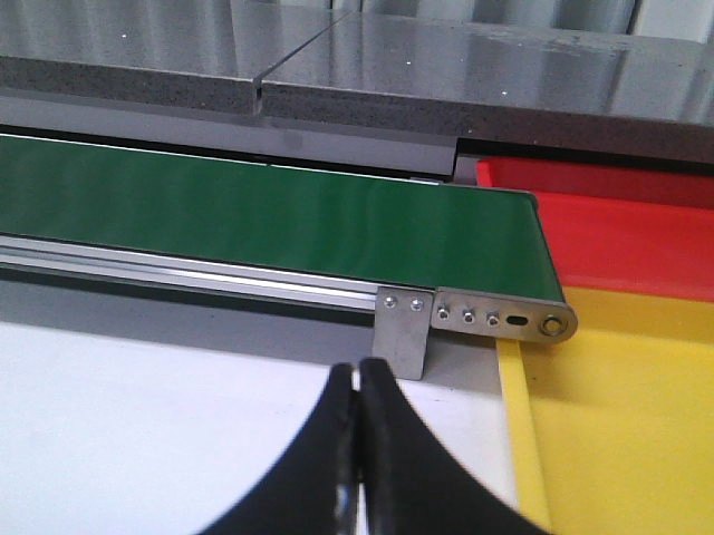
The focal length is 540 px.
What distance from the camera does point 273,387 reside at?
340 millimetres

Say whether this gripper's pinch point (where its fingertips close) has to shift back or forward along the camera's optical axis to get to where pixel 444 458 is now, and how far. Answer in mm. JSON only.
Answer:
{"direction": "back", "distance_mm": 40}

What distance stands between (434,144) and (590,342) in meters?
0.299

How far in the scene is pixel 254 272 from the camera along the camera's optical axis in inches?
12.88

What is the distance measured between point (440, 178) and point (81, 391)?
1.414 feet

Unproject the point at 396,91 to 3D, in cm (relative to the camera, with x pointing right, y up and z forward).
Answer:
(3.9, 17.4, 58.2)

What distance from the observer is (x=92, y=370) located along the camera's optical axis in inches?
13.50

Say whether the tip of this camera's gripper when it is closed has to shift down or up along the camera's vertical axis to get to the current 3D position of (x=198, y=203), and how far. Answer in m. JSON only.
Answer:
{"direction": "up", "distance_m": 0.069}

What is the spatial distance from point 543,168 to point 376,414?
0.548 metres

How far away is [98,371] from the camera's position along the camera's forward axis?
0.342 m

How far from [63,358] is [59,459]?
8.2 centimetres

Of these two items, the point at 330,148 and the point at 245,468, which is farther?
the point at 330,148

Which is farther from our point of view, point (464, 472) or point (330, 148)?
point (330, 148)

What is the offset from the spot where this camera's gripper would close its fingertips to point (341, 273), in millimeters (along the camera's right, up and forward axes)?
(-12, 21, 208)

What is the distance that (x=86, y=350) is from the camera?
35.8cm

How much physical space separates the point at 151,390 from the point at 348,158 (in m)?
0.379

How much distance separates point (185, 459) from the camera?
0.958 ft

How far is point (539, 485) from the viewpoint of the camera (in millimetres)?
258

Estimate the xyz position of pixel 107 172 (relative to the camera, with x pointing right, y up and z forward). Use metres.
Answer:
(-0.195, 0.064, 0.424)

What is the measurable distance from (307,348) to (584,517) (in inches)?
7.44

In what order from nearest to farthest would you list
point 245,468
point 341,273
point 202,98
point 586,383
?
1. point 245,468
2. point 341,273
3. point 586,383
4. point 202,98

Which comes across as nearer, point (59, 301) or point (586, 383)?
point (586, 383)

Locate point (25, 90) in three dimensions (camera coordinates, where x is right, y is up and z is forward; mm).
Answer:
(-408, 201, 671)

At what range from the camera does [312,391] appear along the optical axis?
33.8 cm

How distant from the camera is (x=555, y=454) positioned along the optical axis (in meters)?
0.301

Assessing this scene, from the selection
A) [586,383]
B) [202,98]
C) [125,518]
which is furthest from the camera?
[202,98]

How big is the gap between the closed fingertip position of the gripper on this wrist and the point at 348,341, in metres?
0.264
